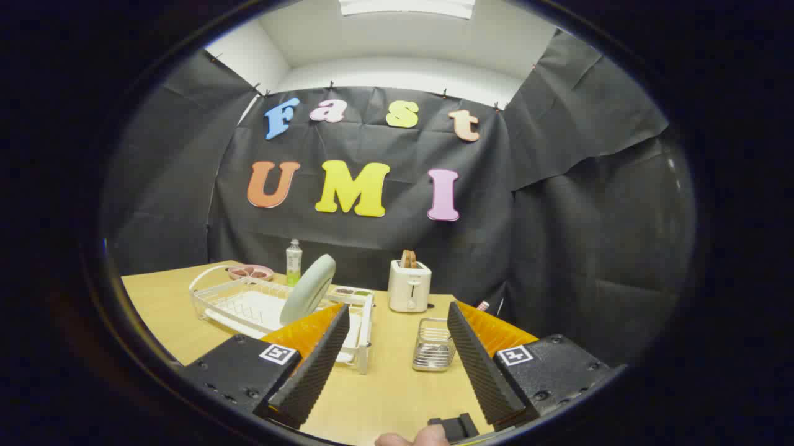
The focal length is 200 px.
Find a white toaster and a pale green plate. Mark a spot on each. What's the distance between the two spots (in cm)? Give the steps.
White toaster: pixel (409, 285), depth ~ 58.9 cm
Pale green plate: pixel (308, 289), depth ~ 30.0 cm
Offset in the image plane ~ 19.8 cm
Depth offset = 58.9 - 30.0 = 28.9 cm
Distance = sqrt(offset in the image plane**2 + depth offset**2) = sqrt(19.8**2 + 28.9**2) = 35.0 cm
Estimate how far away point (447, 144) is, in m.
1.052
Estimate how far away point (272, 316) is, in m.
0.368
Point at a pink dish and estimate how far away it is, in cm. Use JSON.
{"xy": [250, 272], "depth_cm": 64.6}
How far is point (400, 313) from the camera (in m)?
0.583
